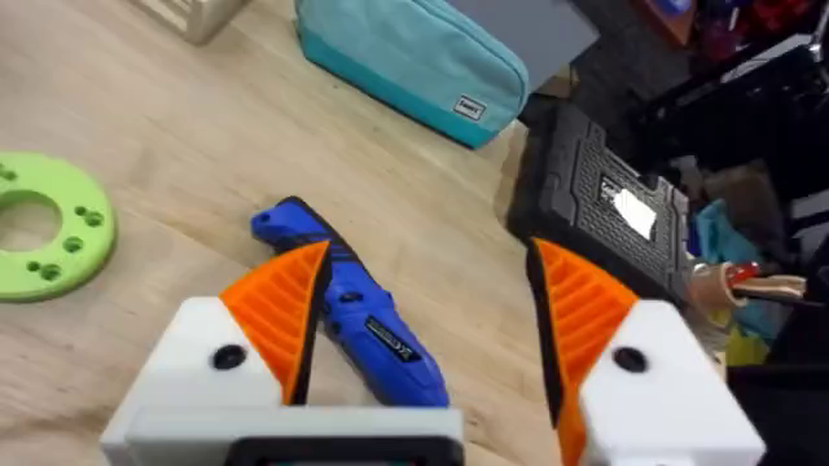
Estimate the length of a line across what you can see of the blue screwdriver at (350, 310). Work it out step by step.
Actual span ≈ 4.8 cm
Edges: (327, 328), (381, 288)
Span in pixels = √((381 − 327)² + (328 − 288)²) = 67 px
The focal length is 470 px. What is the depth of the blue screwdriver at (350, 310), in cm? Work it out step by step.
Distance = focal length × actual span ÷ span in pixels = 470 × 4.8 ÷ 67 = 33.7 cm
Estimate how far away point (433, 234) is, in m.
0.450
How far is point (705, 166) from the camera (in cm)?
231.2
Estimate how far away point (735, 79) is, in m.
2.037
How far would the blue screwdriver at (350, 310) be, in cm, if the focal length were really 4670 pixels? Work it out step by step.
Distance = focal length × actual span ÷ span in pixels = 4670 × 4.8 ÷ 67 = 334.6 cm
